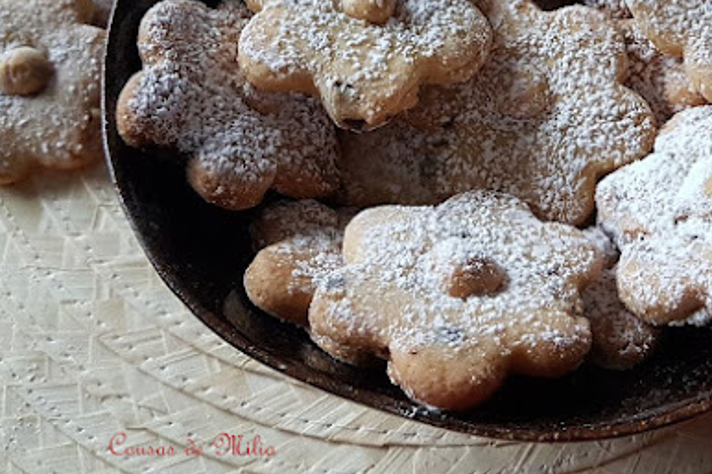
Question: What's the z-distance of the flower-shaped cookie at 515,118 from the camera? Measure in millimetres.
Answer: Looking through the camera, the flower-shaped cookie at 515,118 is about 406 millimetres away.

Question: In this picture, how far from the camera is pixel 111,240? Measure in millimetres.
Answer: Measured from the camera, pixel 111,240 is 439 millimetres away.

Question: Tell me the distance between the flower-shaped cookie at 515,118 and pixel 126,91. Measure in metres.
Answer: The direct distance between the flower-shaped cookie at 515,118 and pixel 126,91 works out to 0.09 metres.

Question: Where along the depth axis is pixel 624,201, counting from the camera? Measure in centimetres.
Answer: The estimated depth of pixel 624,201 from the camera is 39 centimetres.

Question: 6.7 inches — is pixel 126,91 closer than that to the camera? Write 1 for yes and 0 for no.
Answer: 0

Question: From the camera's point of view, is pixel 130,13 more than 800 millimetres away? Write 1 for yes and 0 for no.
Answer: 0

